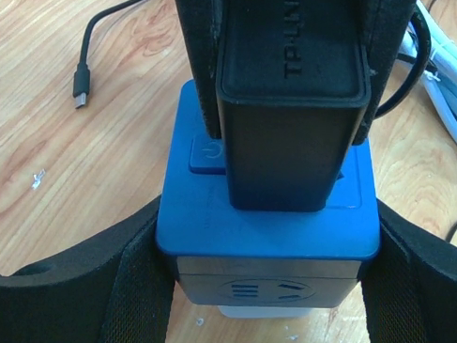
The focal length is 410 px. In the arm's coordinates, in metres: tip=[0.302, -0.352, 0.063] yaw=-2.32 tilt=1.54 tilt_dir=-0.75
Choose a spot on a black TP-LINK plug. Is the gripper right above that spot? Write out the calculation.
Black TP-LINK plug: at (292, 82)
Where the gripper would land: (270, 192)
Offset right in the picture ≈ -0.006 m, ignoring height (the point only appears right of the landing spot because of the viewpoint)
Offset up in the picture ≈ -0.029 m, ignoring height (the point only appears above the landing spot because of the viewpoint)
Picture right, in the arm's axes = (cos(yaw), sin(yaw)) = (cos(-2.32), sin(-2.32)) = (-0.681, -0.732)
Picture up, in the arm's axes = (-sin(yaw), cos(yaw)) = (0.732, -0.681)
Move = offset right · picture right + offset up · picture up = -0.006 · (-0.681, -0.732) + (-0.029) · (0.732, -0.681) = (-0.017, 0.024) m
New position = tip + move = (0.302, -0.352) + (-0.017, 0.024) = (0.285, -0.328) m
Distance to move = √((-0.017)² + 0.024²) = 0.029 m
Lined up (within 0.02 m)? 0.029 ≥ 0.02, so no
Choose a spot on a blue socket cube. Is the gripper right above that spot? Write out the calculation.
Blue socket cube: at (271, 227)
Where the gripper would land: (270, 192)
Offset right in the picture ≈ -0.003 m
Offset up in the picture ≈ -0.032 m
Picture right, in the arm's axes = (cos(yaw), sin(yaw)) = (cos(-2.32), sin(-2.32)) = (-0.681, -0.732)
Picture up, in the arm's axes = (-sin(yaw), cos(yaw)) = (0.732, -0.681)
Move = offset right · picture right + offset up · picture up = -0.003 · (-0.681, -0.732) + (-0.032) · (0.732, -0.681) = (-0.021, 0.024) m
New position = tip + move = (0.302, -0.352) + (-0.021, 0.024) = (0.281, -0.328) m
Distance to move = √((-0.021)² + 0.024²) = 0.032 m
Lined up (within 0.02 m)? 0.032 ≥ 0.02, so no
